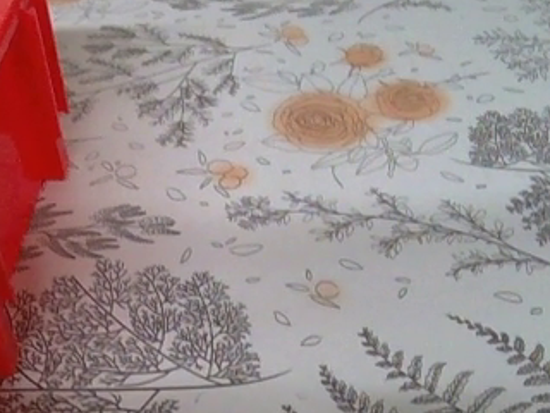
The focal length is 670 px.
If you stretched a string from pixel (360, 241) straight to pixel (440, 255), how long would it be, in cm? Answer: About 2.8 centimeters.
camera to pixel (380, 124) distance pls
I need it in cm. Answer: About 29.2 centimeters.
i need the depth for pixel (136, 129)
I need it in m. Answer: About 0.283 meters.
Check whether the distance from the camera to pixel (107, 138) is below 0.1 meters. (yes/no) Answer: No.
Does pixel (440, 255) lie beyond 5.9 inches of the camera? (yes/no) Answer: Yes.
